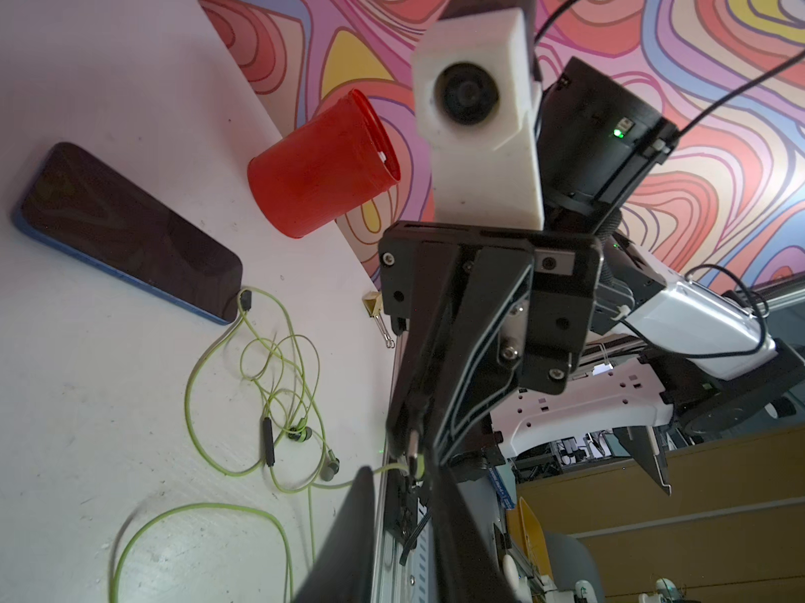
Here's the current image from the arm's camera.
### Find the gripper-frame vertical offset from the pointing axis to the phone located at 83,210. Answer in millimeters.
You'd move 37 mm up.

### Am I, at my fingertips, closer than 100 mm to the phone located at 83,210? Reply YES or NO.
NO

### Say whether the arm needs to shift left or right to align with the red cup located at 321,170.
I'd say left.

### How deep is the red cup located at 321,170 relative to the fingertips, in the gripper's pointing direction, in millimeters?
328 mm in the pointing direction.

